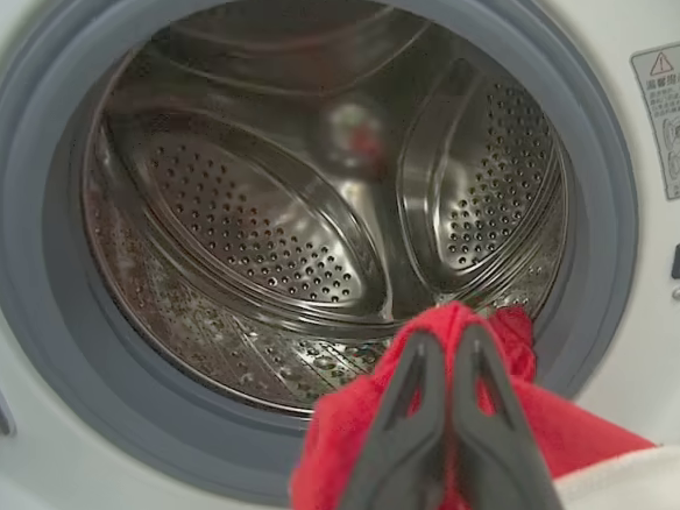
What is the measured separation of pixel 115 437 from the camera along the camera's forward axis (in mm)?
356

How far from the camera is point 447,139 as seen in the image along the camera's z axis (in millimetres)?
622

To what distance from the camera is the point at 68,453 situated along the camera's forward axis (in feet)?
1.20

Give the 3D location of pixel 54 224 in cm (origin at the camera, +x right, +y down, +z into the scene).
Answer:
(-14.0, -1.5, 31.9)

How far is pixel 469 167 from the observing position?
2.090ft

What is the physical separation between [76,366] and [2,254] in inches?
2.76

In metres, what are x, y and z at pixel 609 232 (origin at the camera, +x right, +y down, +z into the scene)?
(0.144, -0.013, 0.286)

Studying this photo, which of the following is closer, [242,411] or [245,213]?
[242,411]

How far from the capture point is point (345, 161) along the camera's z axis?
0.65 metres

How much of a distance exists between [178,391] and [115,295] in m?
0.07

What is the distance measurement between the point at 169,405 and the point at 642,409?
30.5 cm

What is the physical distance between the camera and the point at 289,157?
26.07 inches

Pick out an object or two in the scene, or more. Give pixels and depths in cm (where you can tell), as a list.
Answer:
- thick grey rubber ring (36, 218)
- drum (305, 195): 67.7 cm

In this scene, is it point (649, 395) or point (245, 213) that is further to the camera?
point (245, 213)

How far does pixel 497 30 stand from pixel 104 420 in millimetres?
300

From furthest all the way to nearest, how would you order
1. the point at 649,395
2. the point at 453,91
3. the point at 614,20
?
1. the point at 453,91
2. the point at 649,395
3. the point at 614,20

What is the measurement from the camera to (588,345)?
1.035ft

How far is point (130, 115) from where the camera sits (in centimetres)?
65.8
